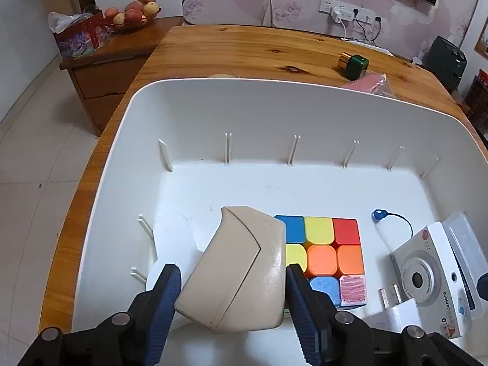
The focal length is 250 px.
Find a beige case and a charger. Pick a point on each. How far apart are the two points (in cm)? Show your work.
Beige case: at (238, 256), depth ≈ 10.6 cm
Charger: at (398, 311), depth ≈ 12.0 cm
Gap in the image plane ≈ 11.1 cm
Depth gap = 12.0 - 10.6 = 1.4 cm
Total distance = √(gap in the image plane² + depth gap²) = √(11.1² + 1.4²) = 11.2 cm
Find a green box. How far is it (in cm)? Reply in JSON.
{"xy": [354, 64], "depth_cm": 30.8}
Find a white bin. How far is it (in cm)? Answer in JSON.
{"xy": [311, 105], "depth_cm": 17.7}
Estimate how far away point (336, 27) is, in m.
1.060
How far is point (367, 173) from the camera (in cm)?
23.1
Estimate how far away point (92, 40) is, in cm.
72.6
